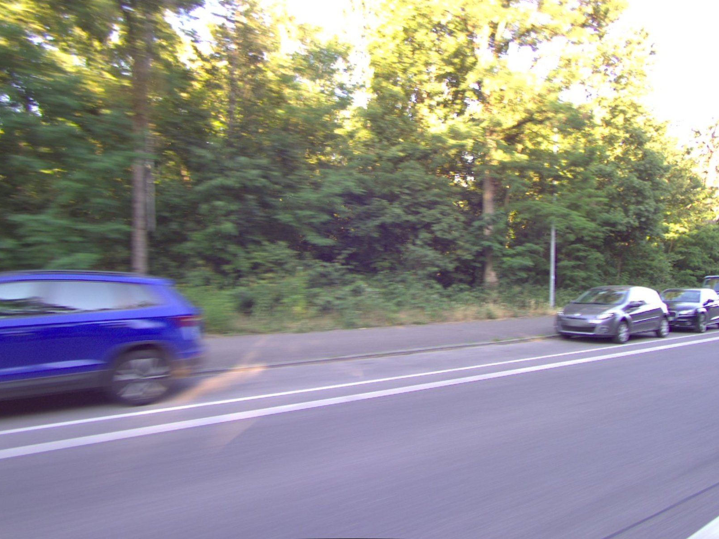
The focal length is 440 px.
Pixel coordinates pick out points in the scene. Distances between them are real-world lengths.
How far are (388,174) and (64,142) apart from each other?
1129cm

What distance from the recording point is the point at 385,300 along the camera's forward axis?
15231 mm

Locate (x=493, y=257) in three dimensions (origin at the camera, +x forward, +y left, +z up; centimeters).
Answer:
(1905, -575, 49)

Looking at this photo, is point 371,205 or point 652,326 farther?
point 371,205

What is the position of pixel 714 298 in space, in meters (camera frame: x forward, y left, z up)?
(15.75, -12.51, -0.99)

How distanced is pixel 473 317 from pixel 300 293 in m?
6.25

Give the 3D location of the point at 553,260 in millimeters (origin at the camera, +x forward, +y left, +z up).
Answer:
(24407, -10617, 471)

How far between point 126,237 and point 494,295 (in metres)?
14.1

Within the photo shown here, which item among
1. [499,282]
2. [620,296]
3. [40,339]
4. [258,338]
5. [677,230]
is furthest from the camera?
[677,230]

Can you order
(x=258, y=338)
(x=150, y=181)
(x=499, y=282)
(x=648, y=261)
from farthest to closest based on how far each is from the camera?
1. (x=648, y=261)
2. (x=499, y=282)
3. (x=150, y=181)
4. (x=258, y=338)

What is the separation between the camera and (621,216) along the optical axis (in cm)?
2301

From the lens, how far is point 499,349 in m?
9.57

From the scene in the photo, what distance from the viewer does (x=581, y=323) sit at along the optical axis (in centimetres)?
1187

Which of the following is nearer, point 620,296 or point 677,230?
point 620,296

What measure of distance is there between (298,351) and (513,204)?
42.7ft

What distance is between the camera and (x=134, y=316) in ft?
17.8

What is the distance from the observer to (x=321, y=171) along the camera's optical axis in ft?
51.8

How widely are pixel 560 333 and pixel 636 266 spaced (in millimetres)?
21633

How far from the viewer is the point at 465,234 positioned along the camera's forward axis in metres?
18.5

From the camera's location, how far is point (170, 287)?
5.77 metres

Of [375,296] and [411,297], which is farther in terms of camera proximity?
[411,297]

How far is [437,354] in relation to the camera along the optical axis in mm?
8874

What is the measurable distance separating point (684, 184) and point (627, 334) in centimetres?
2479
